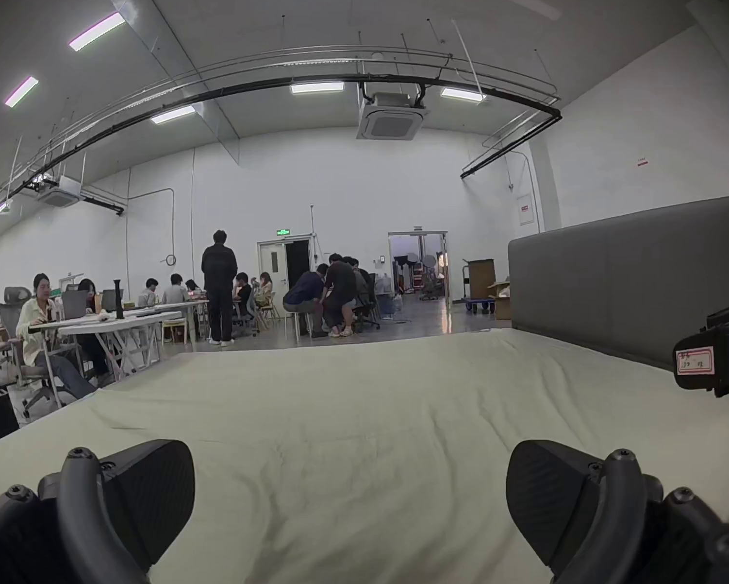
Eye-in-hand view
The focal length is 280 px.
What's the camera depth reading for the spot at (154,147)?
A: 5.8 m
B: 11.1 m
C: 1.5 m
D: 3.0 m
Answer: A
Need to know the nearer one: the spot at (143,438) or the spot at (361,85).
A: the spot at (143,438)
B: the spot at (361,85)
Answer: A
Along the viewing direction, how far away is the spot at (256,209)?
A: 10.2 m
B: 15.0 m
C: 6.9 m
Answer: C
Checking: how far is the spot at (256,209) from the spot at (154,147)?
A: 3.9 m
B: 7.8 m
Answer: A
